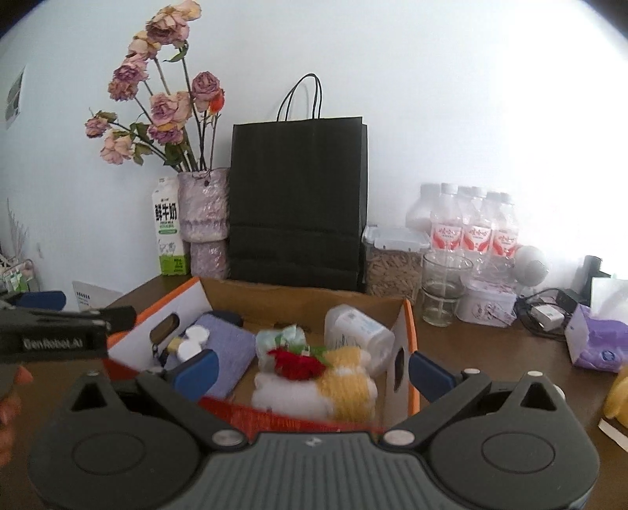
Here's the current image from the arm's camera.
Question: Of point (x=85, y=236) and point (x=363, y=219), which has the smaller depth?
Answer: Point (x=363, y=219)

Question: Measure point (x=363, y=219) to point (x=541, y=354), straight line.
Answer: 397 mm

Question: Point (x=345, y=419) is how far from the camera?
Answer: 238 mm

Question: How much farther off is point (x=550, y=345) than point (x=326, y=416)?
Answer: 139 mm

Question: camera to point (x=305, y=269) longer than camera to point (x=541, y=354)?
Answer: Yes

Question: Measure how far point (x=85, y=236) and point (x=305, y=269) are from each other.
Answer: 939 mm

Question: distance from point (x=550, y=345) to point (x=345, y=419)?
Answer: 405 mm

